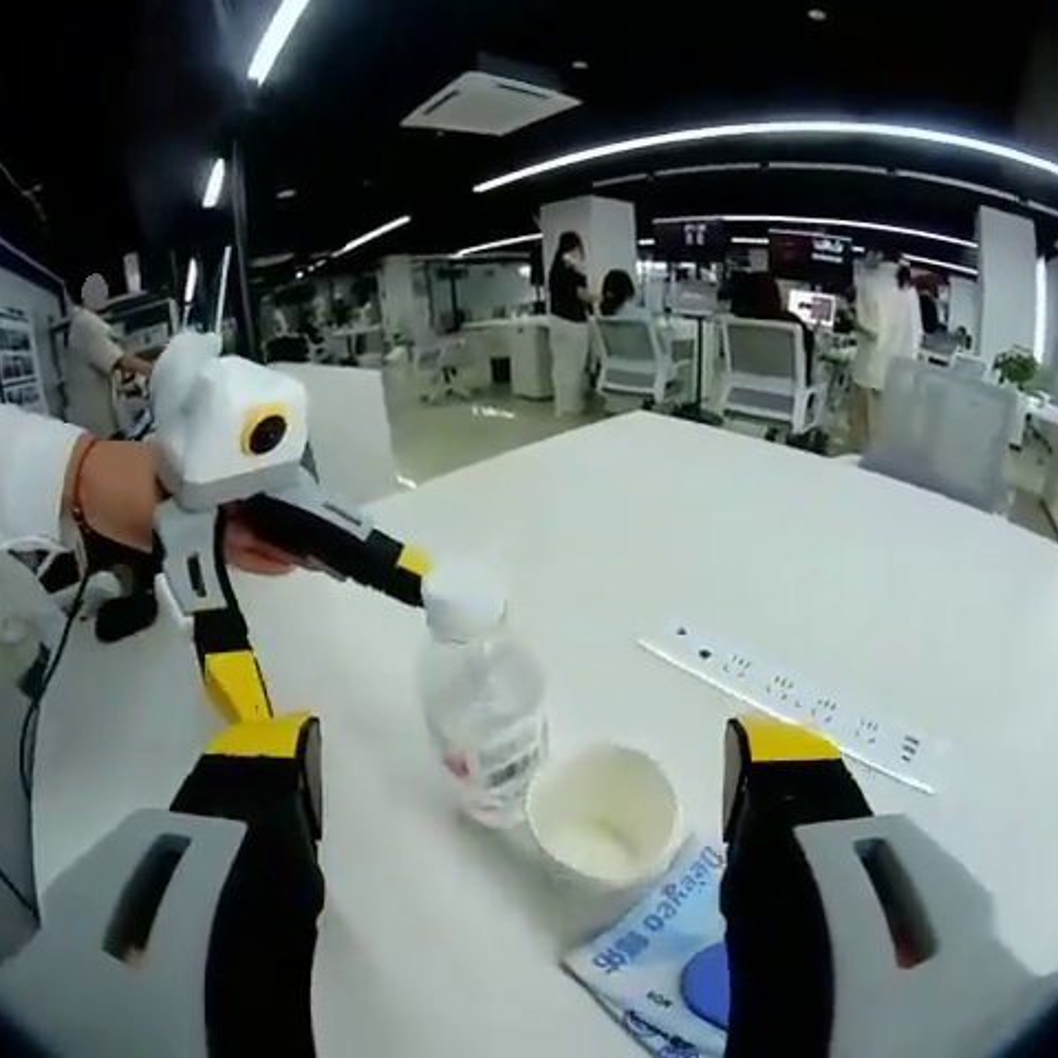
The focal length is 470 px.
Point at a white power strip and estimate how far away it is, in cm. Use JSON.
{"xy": [774, 688], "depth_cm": 30.6}
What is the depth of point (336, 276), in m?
4.638
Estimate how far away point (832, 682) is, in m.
0.297
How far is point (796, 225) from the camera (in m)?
3.828
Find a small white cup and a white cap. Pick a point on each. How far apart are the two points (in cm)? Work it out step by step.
Small white cup: pixel (602, 810), depth ≈ 19.0 cm
White cap: pixel (466, 600), depth ≈ 17.6 cm
Difference across the image ≈ 12.6 cm
Depth difference = 19.0 − 17.6 = 1.4 cm
Total distance = √(difference across the image² + depth difference²) = √(12.6² + 1.4²) = 12.7 cm
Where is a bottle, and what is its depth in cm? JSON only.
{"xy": [479, 677], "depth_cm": 18.4}
